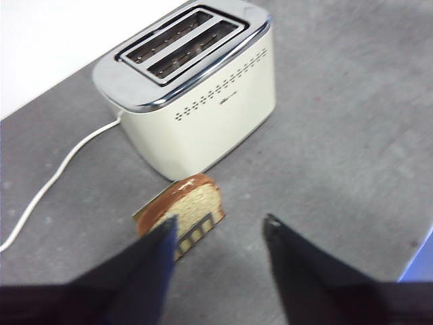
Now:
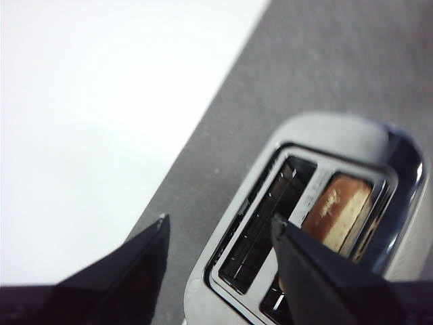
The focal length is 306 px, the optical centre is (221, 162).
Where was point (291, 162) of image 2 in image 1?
[197, 17]
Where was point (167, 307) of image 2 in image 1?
[63, 136]
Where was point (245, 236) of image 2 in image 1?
[150, 48]
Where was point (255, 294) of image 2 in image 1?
[143, 66]
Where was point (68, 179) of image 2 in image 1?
[14, 4]
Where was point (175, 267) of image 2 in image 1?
[81, 113]
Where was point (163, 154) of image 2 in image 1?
[102, 33]
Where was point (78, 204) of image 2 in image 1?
[13, 31]
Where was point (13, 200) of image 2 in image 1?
out of view
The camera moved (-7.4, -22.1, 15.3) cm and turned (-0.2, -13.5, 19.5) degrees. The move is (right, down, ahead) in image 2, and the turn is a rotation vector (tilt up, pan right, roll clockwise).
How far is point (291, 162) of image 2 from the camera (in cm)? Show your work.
Same point in image 1: (197, 17)
Lens distortion: small
Without the rotation = (197, 17) rotated by (0.2, 13.5, -19.5) degrees = (221, 21)
Disparity in y = 21 - 162 = -141 px
Pixels from centre = 21 - 162 = -141 px
Depth = (focal length * move down - pixels from centre * move ahead) / disparity = (306 * (-22.1) - (-141) * 15.3) / (-141) = (-6762.6 - (-2157.3)) / (-141) = -4605.3 / (-141) = 32.7 cm
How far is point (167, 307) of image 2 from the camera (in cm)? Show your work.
Same point in image 1: (63, 136)
Lens distortion: small
Without the rotation = (63, 136) rotated by (0.2, 13.5, -19.5) degrees = (145, 175)
Disparity in y = 175 - 307 = -132 px
Pixels from centre = 175 - 162 = 13 px
Depth = (focal length * move down - pixels from centre * move ahead) / disparity = (306 * (-22.1) - 13 * 15.3) / (-132) = (-6762.6 - 198.9) / (-132) = -6961.5 / (-132) = 52.7 cm
